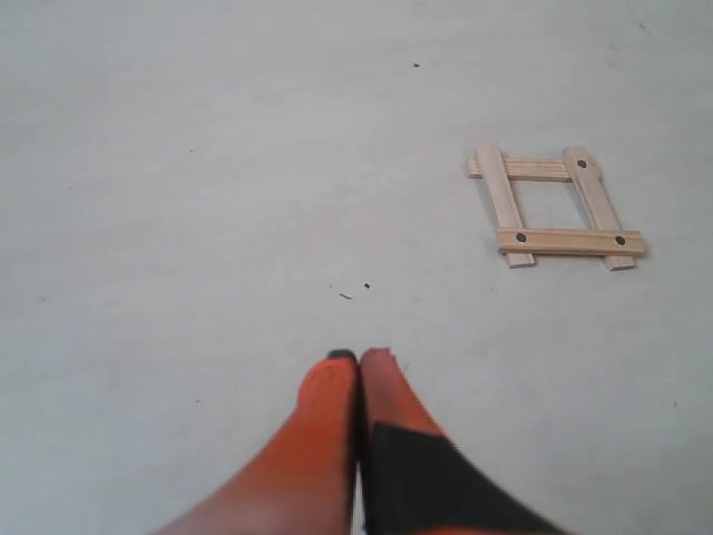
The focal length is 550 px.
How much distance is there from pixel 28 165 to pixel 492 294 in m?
0.35

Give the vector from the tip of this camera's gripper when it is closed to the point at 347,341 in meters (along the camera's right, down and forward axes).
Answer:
(-0.007, 0.032, 0.236)

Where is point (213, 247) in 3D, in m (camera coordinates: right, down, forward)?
(-0.099, 0.004, 0.385)

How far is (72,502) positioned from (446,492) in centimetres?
29.4

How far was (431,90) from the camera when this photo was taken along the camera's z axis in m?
0.50

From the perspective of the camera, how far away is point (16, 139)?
1.382ft

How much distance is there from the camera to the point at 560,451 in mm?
331

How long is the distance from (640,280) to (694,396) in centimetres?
8.7

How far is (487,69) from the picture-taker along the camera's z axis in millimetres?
523

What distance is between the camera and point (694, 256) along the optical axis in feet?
1.39

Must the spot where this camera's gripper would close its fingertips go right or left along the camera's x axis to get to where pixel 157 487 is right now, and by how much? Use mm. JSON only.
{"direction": "left", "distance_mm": 108}

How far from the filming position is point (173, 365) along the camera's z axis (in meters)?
0.34

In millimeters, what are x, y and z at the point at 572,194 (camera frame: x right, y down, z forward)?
(176, -39, 448)

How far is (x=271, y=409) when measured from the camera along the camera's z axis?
327mm

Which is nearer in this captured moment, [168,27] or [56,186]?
[56,186]

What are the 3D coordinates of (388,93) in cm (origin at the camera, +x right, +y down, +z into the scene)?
(3.0, -13.4, 49.2)

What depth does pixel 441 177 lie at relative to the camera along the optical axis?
44.3 centimetres

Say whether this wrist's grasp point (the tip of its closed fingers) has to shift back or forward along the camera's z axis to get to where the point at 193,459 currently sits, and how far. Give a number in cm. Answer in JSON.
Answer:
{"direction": "forward", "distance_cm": 18.8}

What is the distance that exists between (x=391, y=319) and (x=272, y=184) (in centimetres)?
14.1

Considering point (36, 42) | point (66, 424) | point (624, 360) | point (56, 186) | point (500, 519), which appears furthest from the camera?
point (36, 42)

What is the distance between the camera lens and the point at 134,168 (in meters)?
0.42

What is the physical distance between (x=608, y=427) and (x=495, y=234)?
150mm

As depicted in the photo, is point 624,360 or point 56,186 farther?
point 56,186

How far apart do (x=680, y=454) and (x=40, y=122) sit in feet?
1.66

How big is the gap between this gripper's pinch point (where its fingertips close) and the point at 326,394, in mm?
27

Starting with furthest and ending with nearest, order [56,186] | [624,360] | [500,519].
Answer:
[56,186]
[624,360]
[500,519]

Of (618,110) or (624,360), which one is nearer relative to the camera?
(624,360)
